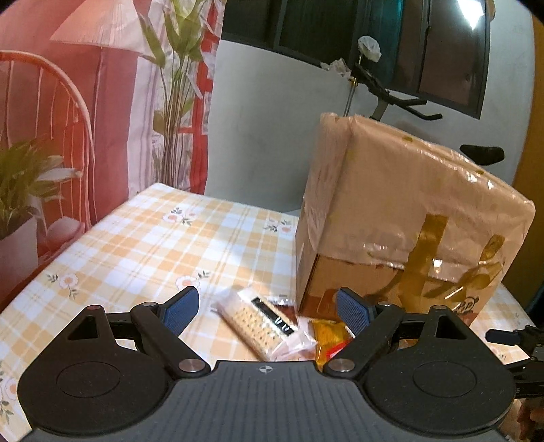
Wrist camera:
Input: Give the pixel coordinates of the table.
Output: [143, 245]
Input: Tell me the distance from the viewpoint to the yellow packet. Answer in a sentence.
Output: The depth is 25.1 cm.
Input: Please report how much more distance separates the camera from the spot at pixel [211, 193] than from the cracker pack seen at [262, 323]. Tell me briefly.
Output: Close to 101.3 cm.
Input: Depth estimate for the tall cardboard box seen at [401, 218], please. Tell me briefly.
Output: 21.4 cm or so.
